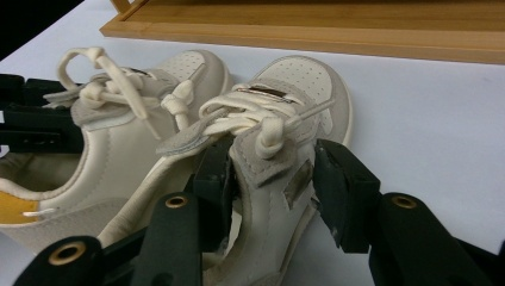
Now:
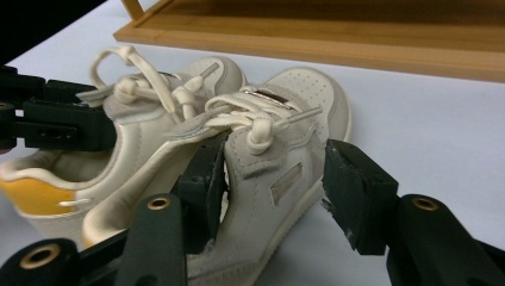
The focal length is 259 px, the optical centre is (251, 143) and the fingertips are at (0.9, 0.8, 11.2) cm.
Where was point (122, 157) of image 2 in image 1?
[88, 165]
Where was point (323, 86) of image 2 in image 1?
[318, 73]
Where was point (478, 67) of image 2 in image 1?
[480, 49]
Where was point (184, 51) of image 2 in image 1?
[171, 44]
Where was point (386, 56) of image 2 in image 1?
[384, 41]
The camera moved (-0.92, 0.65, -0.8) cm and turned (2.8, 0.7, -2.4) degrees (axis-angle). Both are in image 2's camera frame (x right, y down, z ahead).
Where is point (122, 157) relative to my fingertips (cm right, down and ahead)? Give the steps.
Match in image 1: (88, 165)
Lens distortion: small
Corrected for the turn = (88, 165) rotated by (-2.8, -0.7, 2.4) degrees = (82, 171)
Shift in x = 82 - 122 = -40 px
Pixels from centre = 82 - 251 = -169 px
Depth = (focal length * move right - pixels from centre * move ahead) / shift = (259 * (-0.92) - (-169) * (-0.8)) / (-40) = (-238.28 - 135.2) / (-40) = -373.48 / (-40) = 9.3 cm
Right of the camera = (x - centre x) * depth / focal length = (122 - 251) * 9.3 / 259 = -4.6 cm
Down from the camera = (y - centre y) * depth / focal length = (157 - 143) * 9.3 / 259 = 0.5 cm
Offset = (right, down, depth) - fingertips = (-4.6, 0.5, 9.3) - (0.9, 0.8, 11.2) = (-5.5, -0.3, -1.9) cm
Between the fingers? no
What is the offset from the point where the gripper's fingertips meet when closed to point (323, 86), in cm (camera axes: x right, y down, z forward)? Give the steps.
Match in image 1: (318, 73)
Lens distortion: small
Corrected for the turn = (318, 73) rotated by (-2.8, -0.7, 2.4) degrees = (316, 89)
Shift in x = 316 - 323 = -7 px, too small to triangulate
Depth: about 14.6 cm
Right of the camera = (x - centre x) * depth / focal length = (323 - 251) * 14.6 / 259 = 4.1 cm
Down from the camera = (y - centre y) * depth / focal length = (86 - 143) * 14.6 / 259 = -3.2 cm
Offset = (right, down, depth) - fingertips = (4.1, -3.2, 14.6) - (0.9, 0.8, 11.2) = (3.2, -4.0, 3.4) cm
Between the fingers? no
